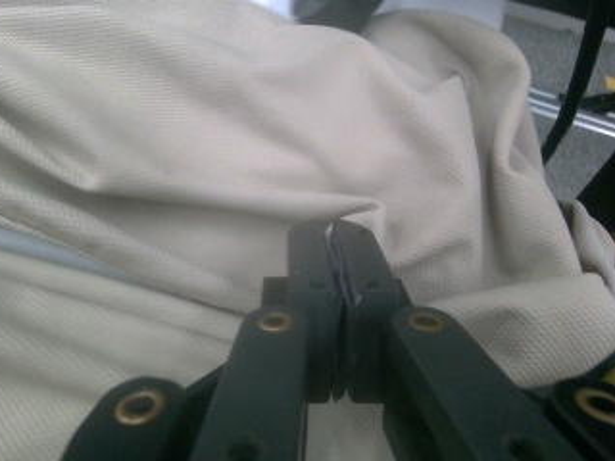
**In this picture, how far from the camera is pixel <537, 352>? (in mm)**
94 mm.

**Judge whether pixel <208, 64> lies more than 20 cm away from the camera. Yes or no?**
No.

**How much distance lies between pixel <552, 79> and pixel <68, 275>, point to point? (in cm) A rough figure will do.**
144 cm.

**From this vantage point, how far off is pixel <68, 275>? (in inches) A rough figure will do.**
4 in.

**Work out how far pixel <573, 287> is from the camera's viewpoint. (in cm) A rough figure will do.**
10 cm.

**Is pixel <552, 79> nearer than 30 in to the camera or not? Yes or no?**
No.

